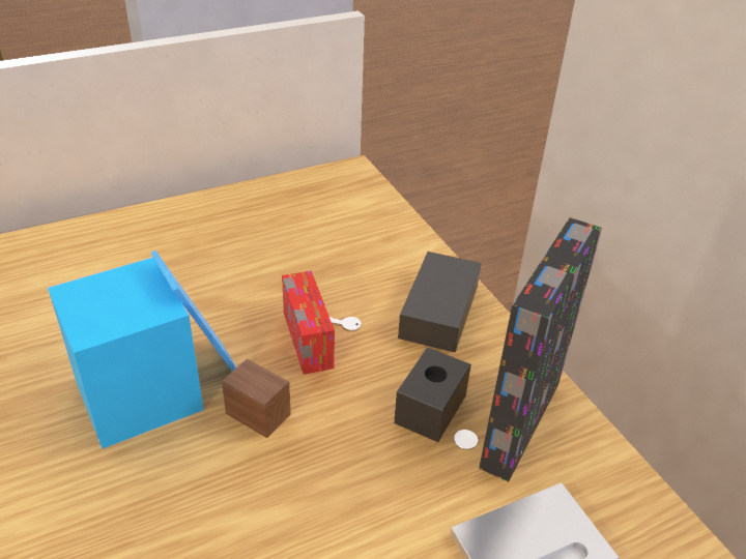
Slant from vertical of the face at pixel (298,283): 90 deg
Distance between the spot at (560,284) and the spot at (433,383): 0.181 metres
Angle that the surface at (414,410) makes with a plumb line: 0 deg
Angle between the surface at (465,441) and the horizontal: 0 deg
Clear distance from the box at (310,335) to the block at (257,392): 0.049 metres
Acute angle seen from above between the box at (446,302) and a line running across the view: 72 deg
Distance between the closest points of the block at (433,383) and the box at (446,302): 0.048 metres
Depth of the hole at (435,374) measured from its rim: 0.012 metres
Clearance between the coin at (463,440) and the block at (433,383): 0.010 metres
